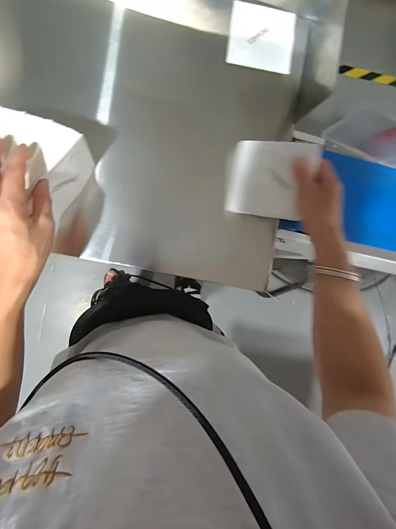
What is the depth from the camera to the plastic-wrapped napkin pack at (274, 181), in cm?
45.7
